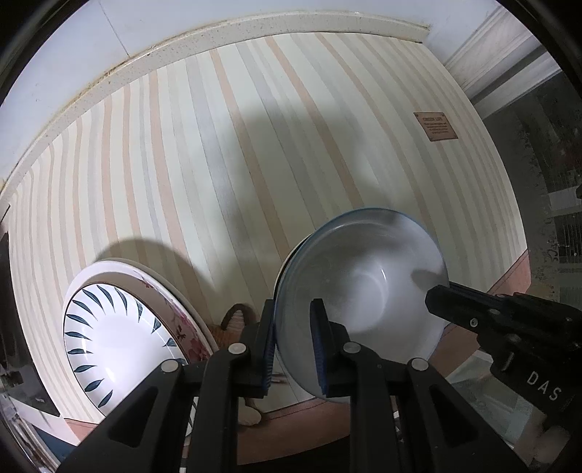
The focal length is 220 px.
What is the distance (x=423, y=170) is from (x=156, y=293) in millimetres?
336

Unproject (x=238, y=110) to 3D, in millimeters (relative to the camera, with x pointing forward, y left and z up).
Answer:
(225, 64, 164)

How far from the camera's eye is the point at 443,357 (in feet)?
0.765

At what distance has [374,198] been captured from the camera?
9.35 inches

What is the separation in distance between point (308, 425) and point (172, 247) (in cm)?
27.7

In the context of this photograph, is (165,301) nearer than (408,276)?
No

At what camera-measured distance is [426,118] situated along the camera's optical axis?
0.249 meters

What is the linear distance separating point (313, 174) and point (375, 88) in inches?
6.97

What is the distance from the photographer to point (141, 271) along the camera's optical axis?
6.63 inches

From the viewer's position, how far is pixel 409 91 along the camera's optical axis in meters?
0.249

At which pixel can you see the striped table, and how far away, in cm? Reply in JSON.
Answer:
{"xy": [226, 153], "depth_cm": 22.3}

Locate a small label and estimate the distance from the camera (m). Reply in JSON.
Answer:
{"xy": [435, 125], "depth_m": 0.251}

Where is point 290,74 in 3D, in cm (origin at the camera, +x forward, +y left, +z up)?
(23.1, 0.3, 23.0)

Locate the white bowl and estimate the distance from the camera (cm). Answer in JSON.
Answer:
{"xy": [367, 291], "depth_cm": 14.0}

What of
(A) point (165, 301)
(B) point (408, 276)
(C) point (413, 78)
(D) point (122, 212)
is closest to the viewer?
(B) point (408, 276)

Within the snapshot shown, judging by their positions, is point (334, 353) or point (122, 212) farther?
point (122, 212)

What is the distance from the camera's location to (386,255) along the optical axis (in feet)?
0.437

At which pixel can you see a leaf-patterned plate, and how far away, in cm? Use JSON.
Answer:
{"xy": [108, 327], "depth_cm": 17.7}

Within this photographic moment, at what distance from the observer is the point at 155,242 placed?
21.6cm

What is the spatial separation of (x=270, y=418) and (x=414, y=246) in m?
0.257

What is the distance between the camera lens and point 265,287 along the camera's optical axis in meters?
0.224

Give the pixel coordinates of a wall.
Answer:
(181, 14)

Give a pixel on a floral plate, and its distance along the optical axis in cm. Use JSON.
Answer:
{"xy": [174, 312], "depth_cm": 17.1}
